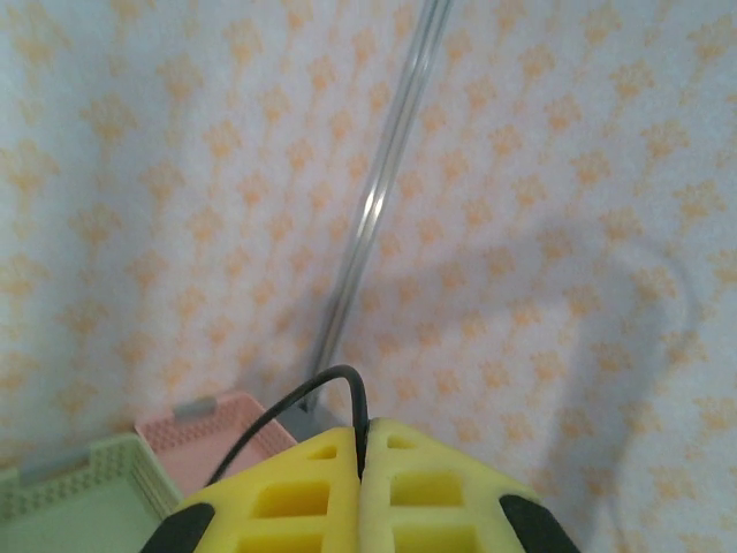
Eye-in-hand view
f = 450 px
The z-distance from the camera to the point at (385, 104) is 80.8 cm.
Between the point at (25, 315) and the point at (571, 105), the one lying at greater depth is the point at (571, 105).
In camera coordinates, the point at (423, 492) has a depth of 7.2 cm.
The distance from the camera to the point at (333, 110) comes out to 72.1 cm.
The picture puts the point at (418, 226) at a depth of 84.6 cm.
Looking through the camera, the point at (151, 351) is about 66.5 cm away.
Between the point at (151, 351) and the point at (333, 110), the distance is 46.4 cm.
